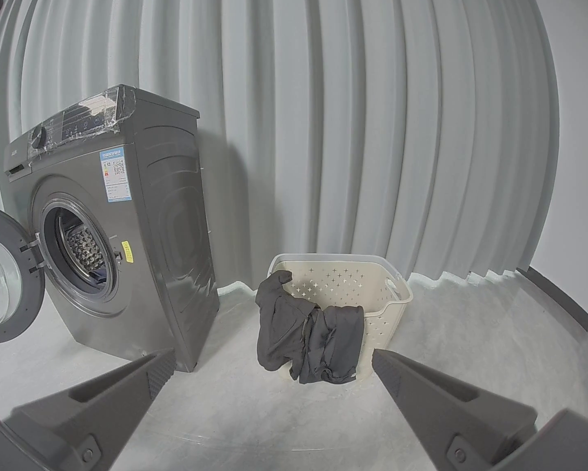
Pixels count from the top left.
Need depth of the surface at (446,364) from the camera.
Options: 54.1 inches | 25.6 inches

25.6 inches

I'd like to know the distance between the surface at (453,315) and the surface at (446,364).
Options: 13.8 inches | 7.2 inches | 3.8 inches

13.8 inches

Range to the surface at (231,207)?
Options: 8.2 inches | 37.6 inches | 17.6 inches

37.6 inches

Tell me which of the surface at (431,81) and the surface at (453,315) sits nearer to the lens.
Options: the surface at (453,315) | the surface at (431,81)

the surface at (431,81)

What's the length of the vector from the surface at (425,188) to the surface at (431,81)?
Options: 19.4 inches | 35.6 inches

19.4 inches

Depth reading at the surface at (264,194)?
Options: 22.7 inches | 8.8 inches | 36.6 inches | 14.1 inches

36.6 inches

What's the range from the camera to the surface at (227,295)?
Options: 41.2 inches | 182.6 inches | 86.8 inches

41.2 inches

